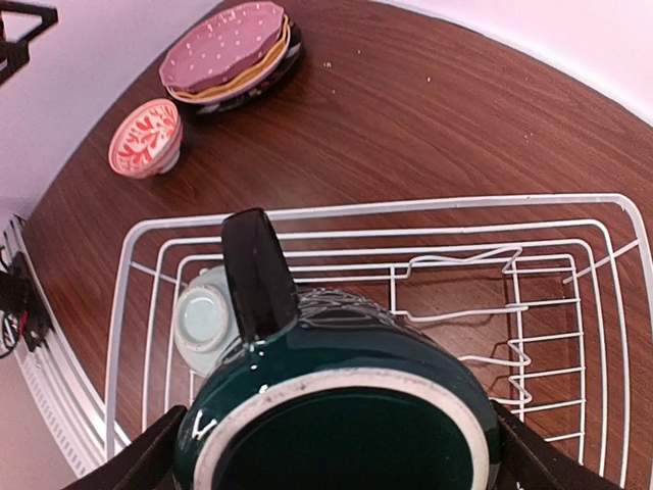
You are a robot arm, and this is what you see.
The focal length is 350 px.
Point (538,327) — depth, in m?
0.273
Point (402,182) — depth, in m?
0.350
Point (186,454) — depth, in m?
0.065
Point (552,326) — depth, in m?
0.270
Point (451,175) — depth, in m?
0.343
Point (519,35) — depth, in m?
0.390
